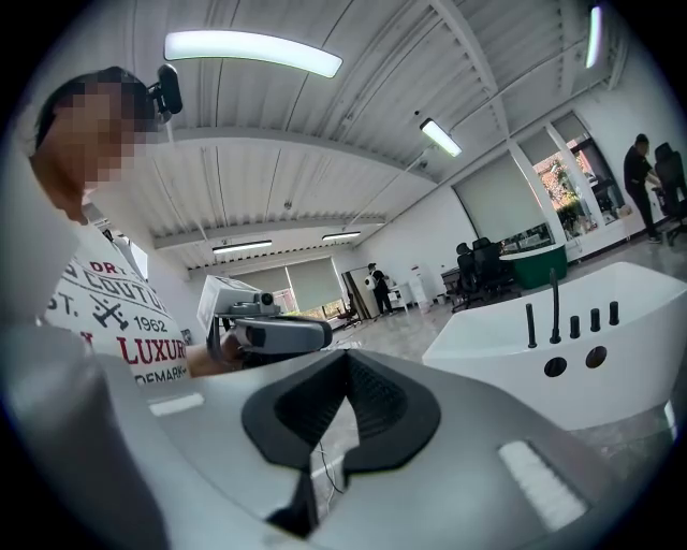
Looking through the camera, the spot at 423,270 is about 410.5 cm away.
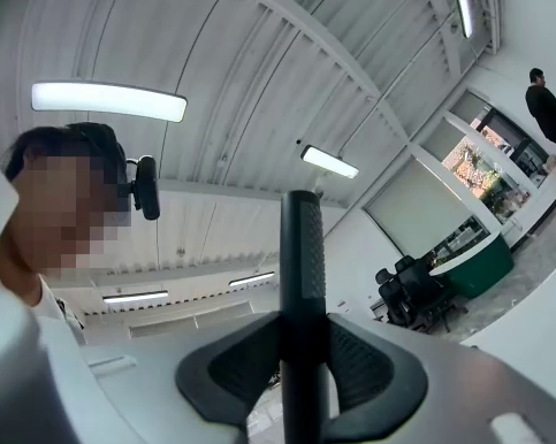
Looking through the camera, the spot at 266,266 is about 398.6 cm away.
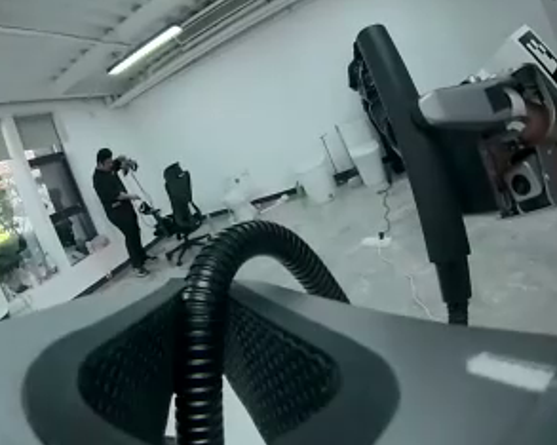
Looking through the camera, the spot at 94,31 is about 211.6 cm away.
